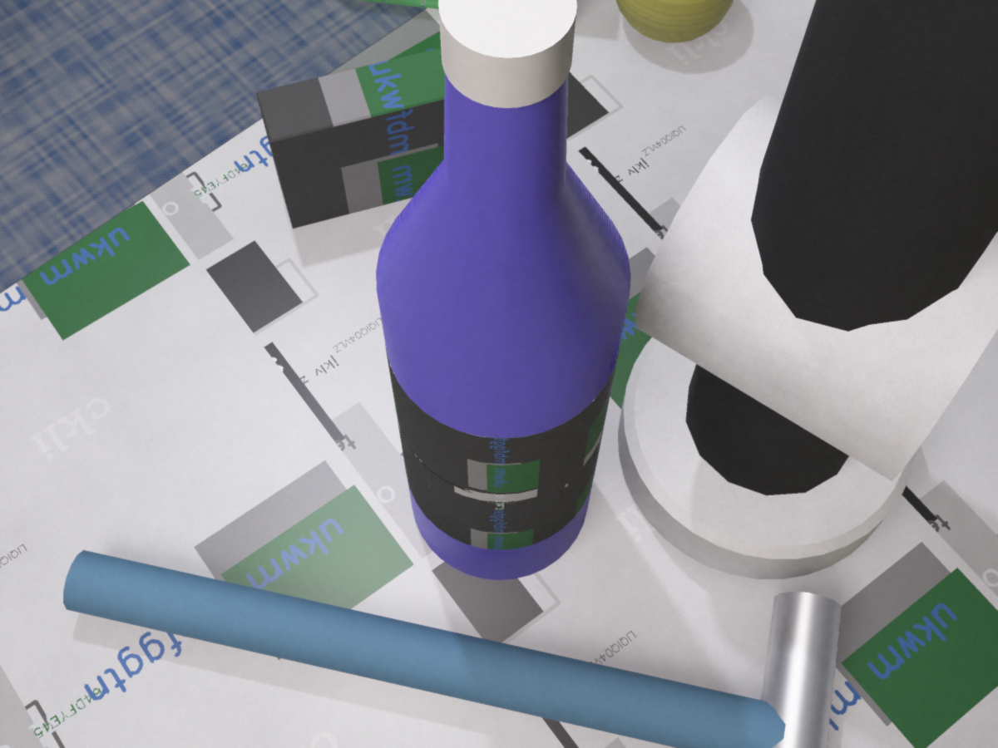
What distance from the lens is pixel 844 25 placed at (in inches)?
11.83

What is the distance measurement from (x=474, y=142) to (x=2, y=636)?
0.335 meters

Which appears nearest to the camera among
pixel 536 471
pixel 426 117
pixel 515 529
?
pixel 536 471

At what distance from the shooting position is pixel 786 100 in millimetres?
355

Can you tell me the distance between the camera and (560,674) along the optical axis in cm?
48.8

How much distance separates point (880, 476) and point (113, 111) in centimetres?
40.4

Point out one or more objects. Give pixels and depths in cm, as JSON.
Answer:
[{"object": "box", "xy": [357, 136], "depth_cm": 55.8}]

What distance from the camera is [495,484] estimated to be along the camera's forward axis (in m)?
0.432

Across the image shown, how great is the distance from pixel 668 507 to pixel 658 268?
0.136 meters

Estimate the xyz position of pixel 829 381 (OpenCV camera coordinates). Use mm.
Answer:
(102, 2, 394)

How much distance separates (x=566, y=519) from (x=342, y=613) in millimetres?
96

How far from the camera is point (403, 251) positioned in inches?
14.10

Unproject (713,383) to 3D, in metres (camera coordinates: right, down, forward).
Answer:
(0.080, 0.004, 0.472)

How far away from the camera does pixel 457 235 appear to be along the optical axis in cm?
33.4

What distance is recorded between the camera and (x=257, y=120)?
63.2cm

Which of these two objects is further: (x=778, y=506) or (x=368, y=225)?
(x=368, y=225)

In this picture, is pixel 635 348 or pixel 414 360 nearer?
pixel 414 360

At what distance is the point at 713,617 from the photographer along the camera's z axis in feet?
1.720
